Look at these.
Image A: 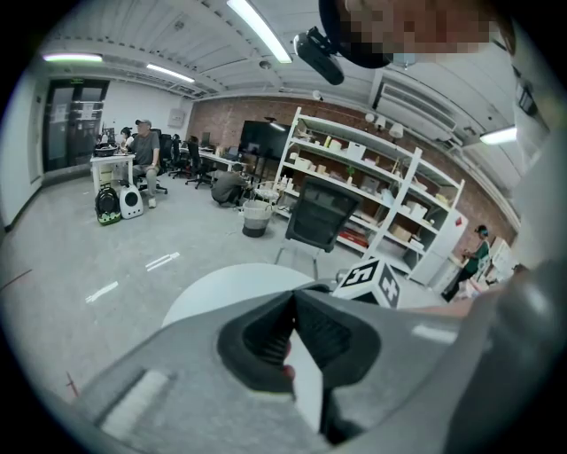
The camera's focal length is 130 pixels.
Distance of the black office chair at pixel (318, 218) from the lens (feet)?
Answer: About 3.5 ft.
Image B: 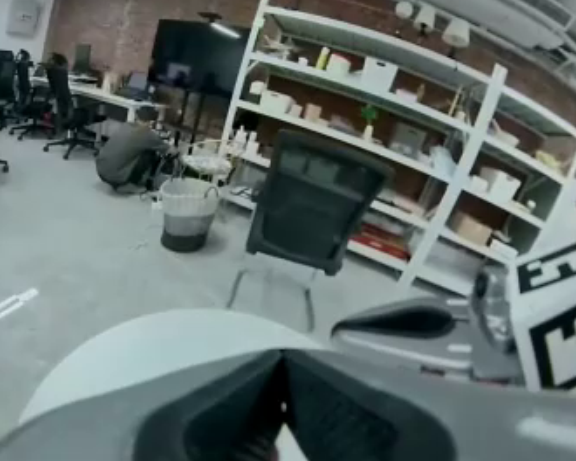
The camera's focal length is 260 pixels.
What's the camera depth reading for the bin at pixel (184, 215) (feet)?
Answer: About 4.9 ft.
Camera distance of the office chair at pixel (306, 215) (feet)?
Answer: About 3.7 ft.
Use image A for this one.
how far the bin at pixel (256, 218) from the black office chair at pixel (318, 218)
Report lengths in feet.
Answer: About 2.6 ft.
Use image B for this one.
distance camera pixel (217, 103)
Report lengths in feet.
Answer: About 8.4 ft.
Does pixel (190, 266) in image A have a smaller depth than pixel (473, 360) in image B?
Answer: No.
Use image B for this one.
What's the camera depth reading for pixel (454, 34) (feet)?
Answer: About 4.8 ft.
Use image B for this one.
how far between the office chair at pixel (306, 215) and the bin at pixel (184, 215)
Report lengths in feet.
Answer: About 2.6 ft.
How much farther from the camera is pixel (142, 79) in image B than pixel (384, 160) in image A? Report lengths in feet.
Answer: 1.5 ft.
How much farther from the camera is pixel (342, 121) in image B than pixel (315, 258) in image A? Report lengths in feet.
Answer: 1.6 ft.
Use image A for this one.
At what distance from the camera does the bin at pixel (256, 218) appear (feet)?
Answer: About 5.1 ft.
